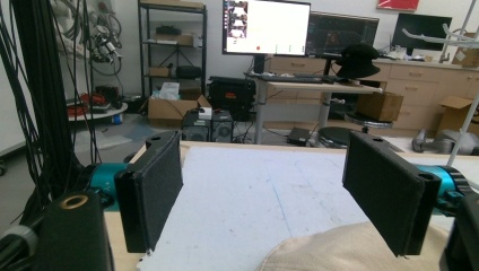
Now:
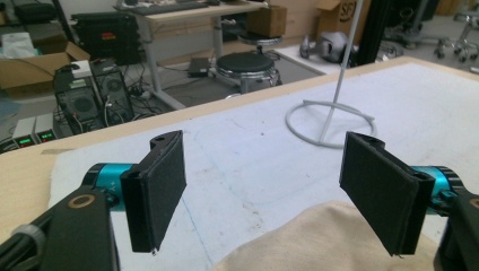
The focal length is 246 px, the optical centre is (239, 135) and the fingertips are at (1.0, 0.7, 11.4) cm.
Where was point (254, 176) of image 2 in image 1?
[346, 203]
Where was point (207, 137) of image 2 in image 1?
[306, 165]
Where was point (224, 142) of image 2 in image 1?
[321, 173]
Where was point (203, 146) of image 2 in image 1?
[302, 170]
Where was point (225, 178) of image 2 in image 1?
[317, 196]
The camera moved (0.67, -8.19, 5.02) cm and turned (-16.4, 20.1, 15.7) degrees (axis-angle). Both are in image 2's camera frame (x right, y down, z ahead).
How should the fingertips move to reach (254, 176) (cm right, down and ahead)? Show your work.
Match in image 1: (346, 203)
Lens distortion: small
With the camera's turn undone = (346, 203) rotated by (16.4, -20.1, -15.7) degrees = (256, 112)
Parallax in y = 112 - 176 = -64 px
Pixels from centre = 112 - 135 = -23 px
Depth = (focal length * move down - pixels from centre * move ahead) / parallax = (246 * (-8.19) - (-23) * 5.02) / (-64) = (-2014.74 - (-115.46)) / (-64) = -1899.28 / (-64) = 29.7 cm
Right of the camera = (x - centre x) * depth / focal length = (254 - 239) * 29.7 / 246 = 1.8 cm
Down from the camera = (y - centre y) * depth / focal length = (176 - 135) * 29.7 / 246 = 5.0 cm
From the fingertips = (right, down, depth) - fingertips = (1.8, 5.0, 29.7) - (1.0, 0.7, 11.4) = (0.8, 4.3, 18.3) cm
Between the fingers? no
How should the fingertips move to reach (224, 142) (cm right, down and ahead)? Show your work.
Match in image 1: (321, 173)
Lens distortion: small
With the camera's turn undone = (321, 173) rotated by (16.4, -20.1, -15.7) degrees = (230, 91)
Parallax in y = 91 - 142 = -51 px
Pixels from centre = 91 - 135 = -44 px
Depth = (focal length * move down - pixels from centre * move ahead) / parallax = (246 * (-8.19) - (-44) * 5.02) / (-51) = (-2014.74 - (-220.88)) / (-51) = -1793.86 / (-51) = 35.2 cm
Right of the camera = (x - centre x) * depth / focal length = (224 - 239) * 35.2 / 246 = -2.1 cm
Down from the camera = (y - centre y) * depth / focal length = (142 - 135) * 35.2 / 246 = 1.0 cm
From the fingertips = (right, down, depth) - fingertips = (-2.1, 1.0, 35.2) - (1.0, 0.7, 11.4) = (-3.1, 0.3, 23.8) cm
Between the fingers? no
